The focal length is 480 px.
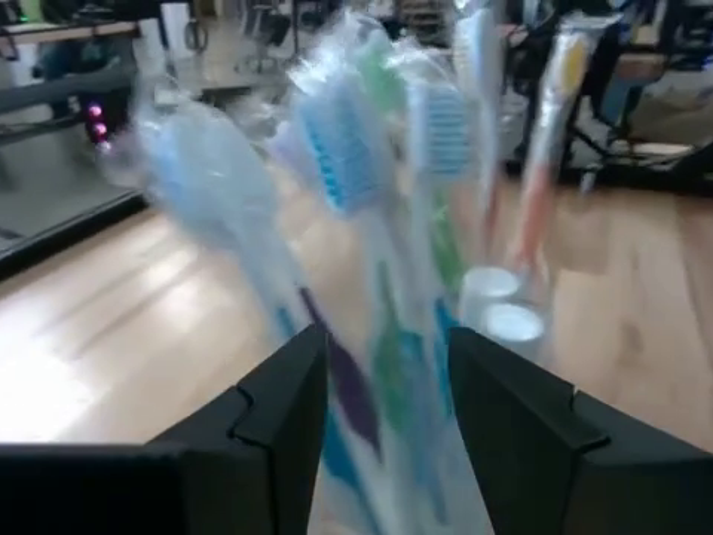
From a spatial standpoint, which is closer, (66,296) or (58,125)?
(66,296)

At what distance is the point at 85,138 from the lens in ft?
10.879

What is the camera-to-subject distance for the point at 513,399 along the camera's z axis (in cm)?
7.5

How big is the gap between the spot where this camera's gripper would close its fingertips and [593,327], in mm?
261

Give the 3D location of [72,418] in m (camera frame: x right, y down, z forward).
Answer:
(-0.162, 0.086, 0.269)

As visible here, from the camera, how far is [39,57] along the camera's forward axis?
2.935 metres

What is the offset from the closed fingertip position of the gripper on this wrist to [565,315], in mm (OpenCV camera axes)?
(136, 13, 225)

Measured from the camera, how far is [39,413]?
0.272m

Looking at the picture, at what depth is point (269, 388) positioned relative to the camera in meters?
0.074

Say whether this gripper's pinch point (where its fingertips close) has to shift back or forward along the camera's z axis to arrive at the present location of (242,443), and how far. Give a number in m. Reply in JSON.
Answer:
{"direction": "back", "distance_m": 0.052}

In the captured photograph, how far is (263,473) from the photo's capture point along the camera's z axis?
0.181ft

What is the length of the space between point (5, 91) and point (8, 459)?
3.593 metres

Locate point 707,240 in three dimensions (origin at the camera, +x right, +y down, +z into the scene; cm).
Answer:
(30.4, -2.4, 41.8)

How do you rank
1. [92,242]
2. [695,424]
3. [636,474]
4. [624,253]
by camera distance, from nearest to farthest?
[636,474]
[695,424]
[624,253]
[92,242]

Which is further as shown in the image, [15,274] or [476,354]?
[15,274]

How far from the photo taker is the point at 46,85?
2.918 metres

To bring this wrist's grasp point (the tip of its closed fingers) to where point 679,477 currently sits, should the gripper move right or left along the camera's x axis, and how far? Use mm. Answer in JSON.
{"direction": "right", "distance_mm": 21}

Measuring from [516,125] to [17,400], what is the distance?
21.11 inches

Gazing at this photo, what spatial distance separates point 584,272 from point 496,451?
0.338 metres

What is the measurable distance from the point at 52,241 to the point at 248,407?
46.2 centimetres

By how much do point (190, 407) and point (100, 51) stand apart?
3710 millimetres

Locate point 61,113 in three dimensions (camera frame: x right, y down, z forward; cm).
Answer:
(-192.1, -100.1, 308.3)

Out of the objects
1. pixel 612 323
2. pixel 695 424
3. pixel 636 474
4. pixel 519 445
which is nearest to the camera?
pixel 636 474

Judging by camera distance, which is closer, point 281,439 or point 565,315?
point 281,439

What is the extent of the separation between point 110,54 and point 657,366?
385.5 centimetres

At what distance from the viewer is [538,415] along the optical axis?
0.221ft

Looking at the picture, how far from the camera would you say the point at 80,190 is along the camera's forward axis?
9.232ft
